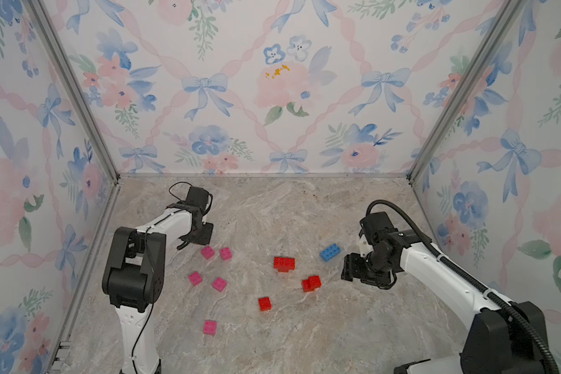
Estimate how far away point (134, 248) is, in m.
0.592
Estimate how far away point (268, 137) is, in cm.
113.6
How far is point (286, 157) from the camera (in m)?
1.210
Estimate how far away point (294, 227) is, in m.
1.080
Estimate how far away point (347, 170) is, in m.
1.266
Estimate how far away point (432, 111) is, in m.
1.047
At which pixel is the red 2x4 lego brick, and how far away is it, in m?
(281, 264), 0.951 m
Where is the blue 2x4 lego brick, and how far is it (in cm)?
(330, 252), 99.3 cm
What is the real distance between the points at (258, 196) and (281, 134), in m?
0.239
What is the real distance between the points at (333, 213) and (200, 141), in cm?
54.7
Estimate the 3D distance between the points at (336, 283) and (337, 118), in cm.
55.0
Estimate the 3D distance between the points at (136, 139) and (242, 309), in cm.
70.6
